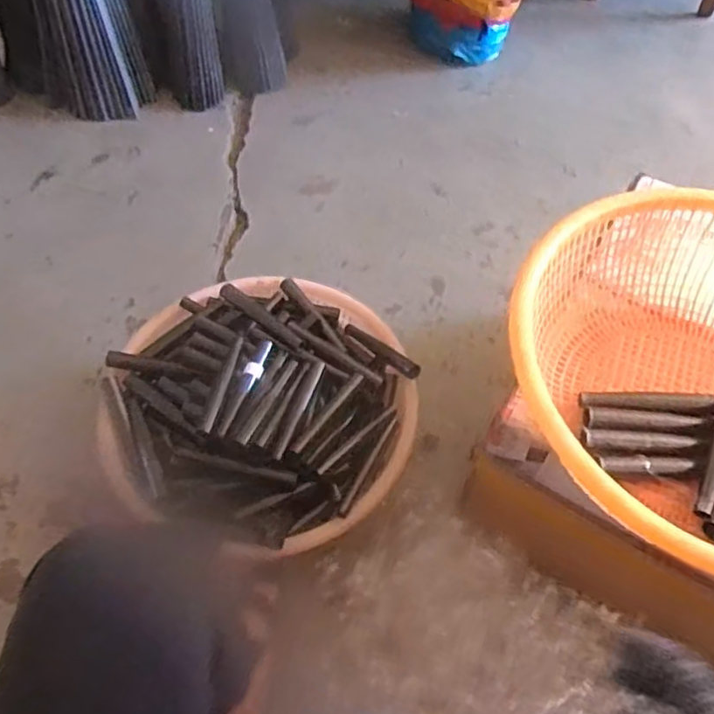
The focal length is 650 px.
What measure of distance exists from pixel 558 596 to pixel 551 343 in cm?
32.7

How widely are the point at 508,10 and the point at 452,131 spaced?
0.958 feet

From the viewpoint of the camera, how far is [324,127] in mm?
1334

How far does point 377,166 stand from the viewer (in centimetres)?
126.7

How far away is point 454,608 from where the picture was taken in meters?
0.76

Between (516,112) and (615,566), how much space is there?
95.9cm

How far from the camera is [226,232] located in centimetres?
117.7

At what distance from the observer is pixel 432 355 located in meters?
1.03

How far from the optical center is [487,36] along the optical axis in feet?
4.50

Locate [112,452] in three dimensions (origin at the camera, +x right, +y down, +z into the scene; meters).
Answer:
(-0.289, 0.114, 0.789)

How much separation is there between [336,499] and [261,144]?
31.94 inches

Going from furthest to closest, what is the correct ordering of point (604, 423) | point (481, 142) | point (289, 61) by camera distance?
1. point (289, 61)
2. point (481, 142)
3. point (604, 423)

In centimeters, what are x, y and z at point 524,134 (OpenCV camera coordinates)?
(35.7, -46.7, 133.2)

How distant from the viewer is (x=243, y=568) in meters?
0.71

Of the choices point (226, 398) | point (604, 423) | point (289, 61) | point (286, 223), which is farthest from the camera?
point (289, 61)

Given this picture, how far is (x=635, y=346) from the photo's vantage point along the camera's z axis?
70.0 centimetres

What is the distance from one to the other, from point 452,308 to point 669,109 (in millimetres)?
736

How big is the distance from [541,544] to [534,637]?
0.557 ft

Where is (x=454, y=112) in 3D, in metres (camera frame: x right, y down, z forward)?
(0.212, -0.517, 1.351)

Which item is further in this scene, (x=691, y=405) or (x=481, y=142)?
(x=481, y=142)

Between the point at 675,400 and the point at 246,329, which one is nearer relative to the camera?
the point at 675,400

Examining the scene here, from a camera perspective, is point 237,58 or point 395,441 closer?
point 395,441

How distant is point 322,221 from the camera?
1.20 metres
